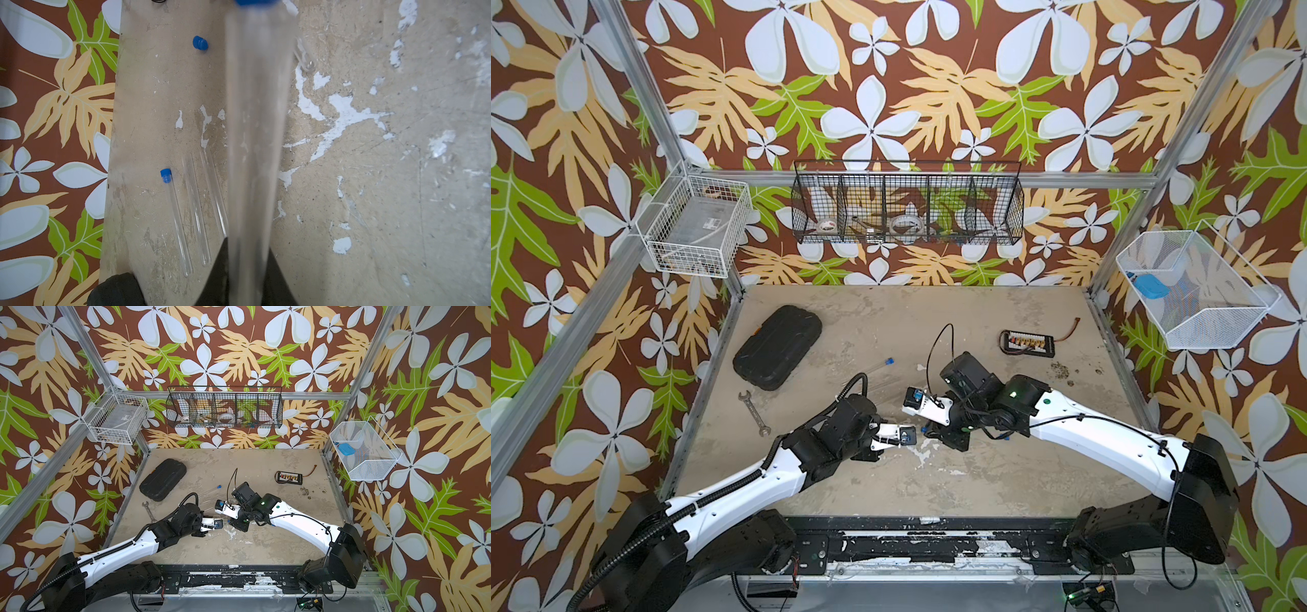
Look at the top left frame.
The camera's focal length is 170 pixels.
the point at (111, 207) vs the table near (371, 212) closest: the table near (371, 212)
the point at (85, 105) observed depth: 45.3 cm
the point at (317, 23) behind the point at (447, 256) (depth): 5.7 cm
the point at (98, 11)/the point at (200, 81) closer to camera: the point at (200, 81)
